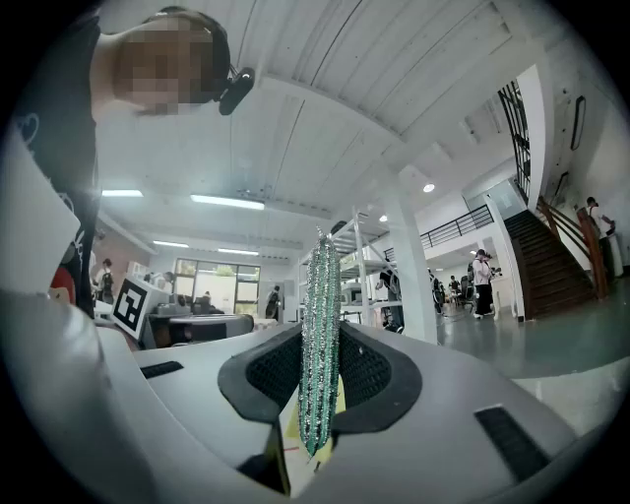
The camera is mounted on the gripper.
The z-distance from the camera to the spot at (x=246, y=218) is 10.4 feet.
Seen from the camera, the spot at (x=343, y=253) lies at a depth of 8.0 feet.
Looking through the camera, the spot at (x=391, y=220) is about 5.2 feet away.
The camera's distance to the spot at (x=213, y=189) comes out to 7.1 feet.
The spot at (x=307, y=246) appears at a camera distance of 14.7 feet.
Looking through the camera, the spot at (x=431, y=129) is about 3.7 feet away.
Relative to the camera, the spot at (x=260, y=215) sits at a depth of 10.2 feet.
